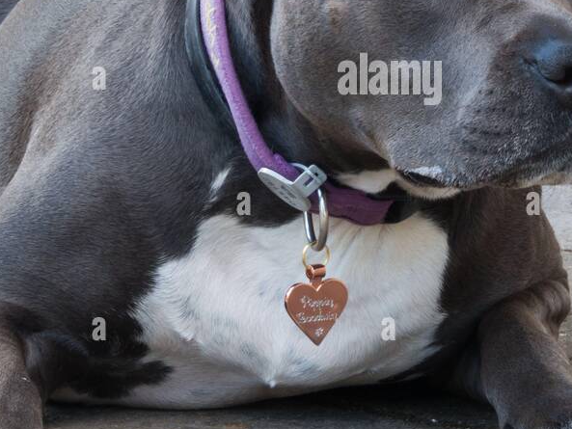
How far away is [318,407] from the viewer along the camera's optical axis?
4.11 m

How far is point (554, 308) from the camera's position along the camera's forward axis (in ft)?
13.7

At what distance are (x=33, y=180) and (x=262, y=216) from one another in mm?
507

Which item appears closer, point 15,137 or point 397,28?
point 397,28

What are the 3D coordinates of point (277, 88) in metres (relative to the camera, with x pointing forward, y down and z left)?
(3.82, -0.24, 0.02)

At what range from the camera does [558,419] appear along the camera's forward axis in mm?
3625

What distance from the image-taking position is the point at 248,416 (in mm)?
4043

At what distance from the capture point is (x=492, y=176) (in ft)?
11.6

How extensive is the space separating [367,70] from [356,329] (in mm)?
564

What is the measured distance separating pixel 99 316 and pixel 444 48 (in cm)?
87

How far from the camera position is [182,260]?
3861 mm

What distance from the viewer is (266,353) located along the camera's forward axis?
12.8 feet

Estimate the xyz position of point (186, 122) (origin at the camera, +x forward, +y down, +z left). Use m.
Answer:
(3.88, -0.18, 0.19)

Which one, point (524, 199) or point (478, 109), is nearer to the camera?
point (478, 109)

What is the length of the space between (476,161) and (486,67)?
6.7 inches

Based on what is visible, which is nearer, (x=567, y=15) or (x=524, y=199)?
(x=567, y=15)

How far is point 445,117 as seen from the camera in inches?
140

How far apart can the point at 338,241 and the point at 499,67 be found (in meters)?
0.58

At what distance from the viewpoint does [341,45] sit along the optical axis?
11.9 ft

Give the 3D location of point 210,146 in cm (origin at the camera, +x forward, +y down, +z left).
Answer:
(386, -13, 14)

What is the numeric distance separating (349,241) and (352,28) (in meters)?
0.48
